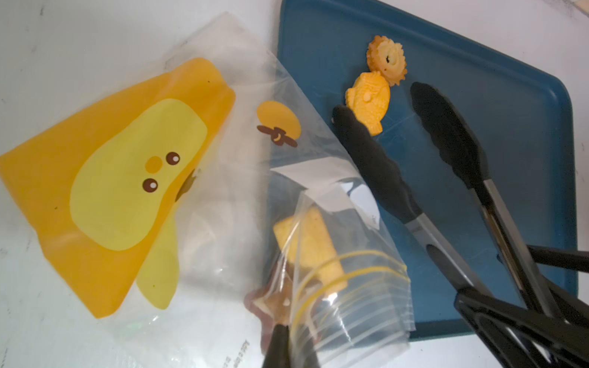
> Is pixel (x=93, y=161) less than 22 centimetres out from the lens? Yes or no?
yes
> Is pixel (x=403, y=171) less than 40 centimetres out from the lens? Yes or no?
yes
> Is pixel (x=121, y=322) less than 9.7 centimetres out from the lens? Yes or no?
no
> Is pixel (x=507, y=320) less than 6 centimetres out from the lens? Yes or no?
no
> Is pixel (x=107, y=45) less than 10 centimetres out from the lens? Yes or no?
no
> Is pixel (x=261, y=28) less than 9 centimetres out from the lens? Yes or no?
no
